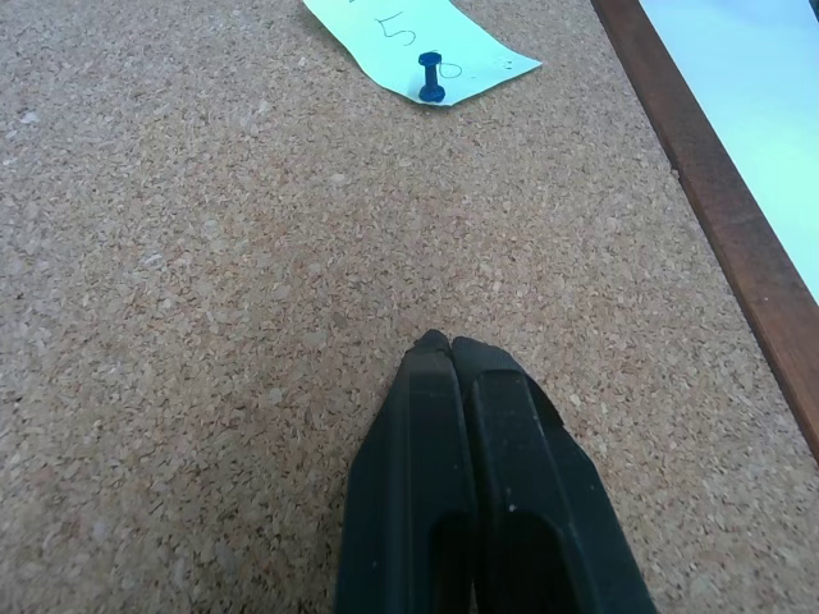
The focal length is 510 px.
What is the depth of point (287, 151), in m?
0.13
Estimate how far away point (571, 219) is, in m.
0.13
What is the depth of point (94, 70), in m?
0.14
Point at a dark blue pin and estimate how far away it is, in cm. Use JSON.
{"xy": [433, 77], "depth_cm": 14.4}
